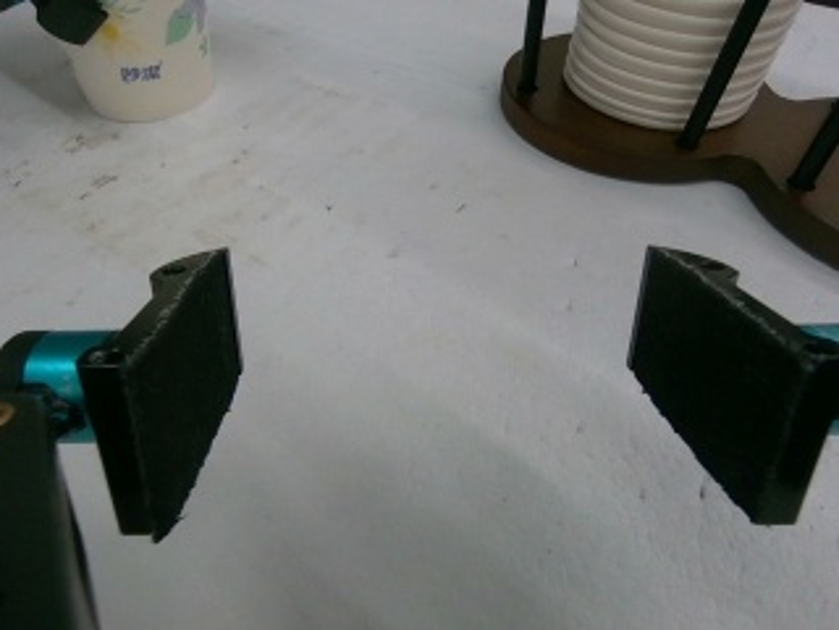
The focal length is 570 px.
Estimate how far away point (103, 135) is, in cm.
22.3
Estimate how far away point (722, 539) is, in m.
0.120
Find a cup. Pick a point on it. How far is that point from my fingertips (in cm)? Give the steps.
Where the fingertips would meet: at (434, 358), depth ~ 11.2 cm
Cup: at (142, 64), depth ~ 21.3 cm
Forward = object depth - fingertip depth = 21.3 - 11.2 = 10.1 cm
Right of the fingertips ~ -10.2 cm
Down from the fingertips ~ -10.3 cm
Straight-line distance = sqrt(forward**2 + right**2 + down**2) = sqrt(10.1**2 + (-10.2)**2 + (-10.3)**2) = 17.7 cm
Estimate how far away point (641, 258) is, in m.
0.177
